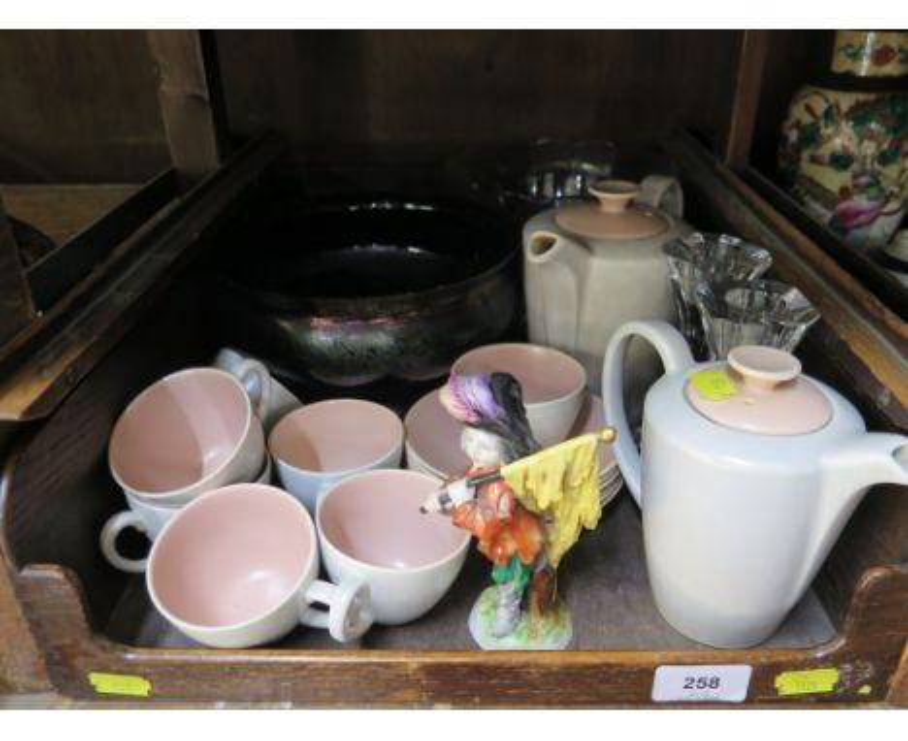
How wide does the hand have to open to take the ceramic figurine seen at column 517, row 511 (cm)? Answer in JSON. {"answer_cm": 8.7}
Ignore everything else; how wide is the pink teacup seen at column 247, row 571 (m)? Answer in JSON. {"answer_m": 0.093}
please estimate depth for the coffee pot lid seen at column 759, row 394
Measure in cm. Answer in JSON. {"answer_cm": 61.4}
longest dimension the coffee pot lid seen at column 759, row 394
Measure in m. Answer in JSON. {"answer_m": 0.073}
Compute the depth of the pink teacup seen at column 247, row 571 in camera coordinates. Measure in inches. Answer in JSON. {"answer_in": 27.5}
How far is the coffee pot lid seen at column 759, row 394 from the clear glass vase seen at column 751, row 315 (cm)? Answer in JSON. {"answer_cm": 9.9}
